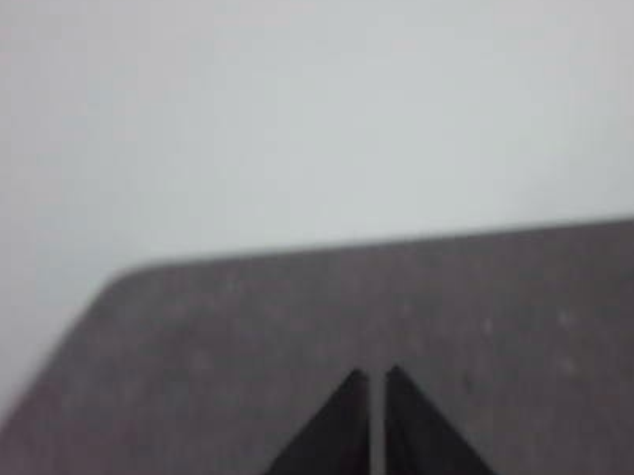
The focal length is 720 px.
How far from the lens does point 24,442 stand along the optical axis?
527mm

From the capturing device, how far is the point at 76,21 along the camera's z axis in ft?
2.253

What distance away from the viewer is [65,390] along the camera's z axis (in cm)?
58.2

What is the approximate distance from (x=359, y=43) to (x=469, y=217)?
0.216m

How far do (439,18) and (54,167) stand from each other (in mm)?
406

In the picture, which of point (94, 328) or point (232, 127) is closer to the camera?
point (94, 328)

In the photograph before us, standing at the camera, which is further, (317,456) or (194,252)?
(194,252)

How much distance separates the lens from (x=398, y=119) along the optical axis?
28.09 inches

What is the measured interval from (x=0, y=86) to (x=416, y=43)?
0.397 metres

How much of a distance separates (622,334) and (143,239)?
477 mm

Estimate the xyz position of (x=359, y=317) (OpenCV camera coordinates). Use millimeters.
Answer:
(37, 70, 629)

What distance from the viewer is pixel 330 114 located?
2.339 feet

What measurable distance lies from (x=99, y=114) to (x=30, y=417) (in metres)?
0.300

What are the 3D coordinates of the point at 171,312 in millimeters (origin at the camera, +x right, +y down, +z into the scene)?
(-133, 69, 683)

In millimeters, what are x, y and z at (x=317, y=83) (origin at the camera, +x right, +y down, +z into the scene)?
(1, -151, 702)

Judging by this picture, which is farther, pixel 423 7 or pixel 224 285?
pixel 224 285

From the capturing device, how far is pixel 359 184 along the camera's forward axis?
739 mm

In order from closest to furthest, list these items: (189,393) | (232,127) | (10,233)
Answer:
1. (189,393)
2. (232,127)
3. (10,233)

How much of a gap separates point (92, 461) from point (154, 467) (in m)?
0.046

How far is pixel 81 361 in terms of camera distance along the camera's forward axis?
621mm

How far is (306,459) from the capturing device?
9.1 cm

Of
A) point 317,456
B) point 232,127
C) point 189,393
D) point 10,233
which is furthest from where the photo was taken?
point 10,233

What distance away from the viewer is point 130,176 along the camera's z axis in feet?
2.433
